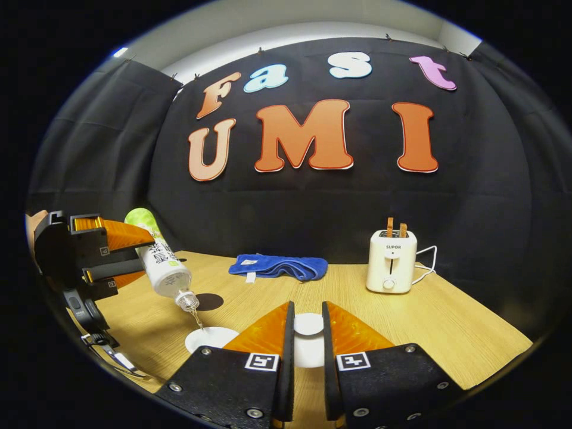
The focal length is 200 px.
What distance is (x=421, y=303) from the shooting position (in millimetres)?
299

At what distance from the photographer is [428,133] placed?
44.2 centimetres

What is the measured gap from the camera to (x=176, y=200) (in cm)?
86.6

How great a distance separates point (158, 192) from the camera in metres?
0.93

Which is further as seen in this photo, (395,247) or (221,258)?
(221,258)

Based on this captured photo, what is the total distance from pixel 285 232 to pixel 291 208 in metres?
0.10

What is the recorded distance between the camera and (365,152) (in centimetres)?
55.5

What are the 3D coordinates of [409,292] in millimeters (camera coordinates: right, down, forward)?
(303, 221, 365)

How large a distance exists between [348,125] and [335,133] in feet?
0.19

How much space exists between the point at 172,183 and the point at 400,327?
1.11m

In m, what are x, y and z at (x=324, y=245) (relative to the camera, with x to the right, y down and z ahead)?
(0.135, 0.123, 0.656)

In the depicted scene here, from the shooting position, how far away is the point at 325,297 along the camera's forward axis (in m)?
0.43

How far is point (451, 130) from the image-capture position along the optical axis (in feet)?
1.30

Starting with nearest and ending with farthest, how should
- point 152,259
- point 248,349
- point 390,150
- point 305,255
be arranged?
point 248,349
point 152,259
point 390,150
point 305,255

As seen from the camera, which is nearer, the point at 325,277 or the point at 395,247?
the point at 395,247

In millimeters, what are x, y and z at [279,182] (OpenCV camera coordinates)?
(-24, -132, 678)

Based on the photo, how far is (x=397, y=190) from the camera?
52.7 cm

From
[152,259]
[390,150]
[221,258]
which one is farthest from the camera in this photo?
[221,258]

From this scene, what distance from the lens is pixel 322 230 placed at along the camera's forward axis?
64.9cm

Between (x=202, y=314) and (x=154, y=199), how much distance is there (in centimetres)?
91.8

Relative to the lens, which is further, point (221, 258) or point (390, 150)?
point (221, 258)

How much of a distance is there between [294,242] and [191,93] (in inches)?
49.38

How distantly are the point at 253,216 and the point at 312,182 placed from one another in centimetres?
27.0
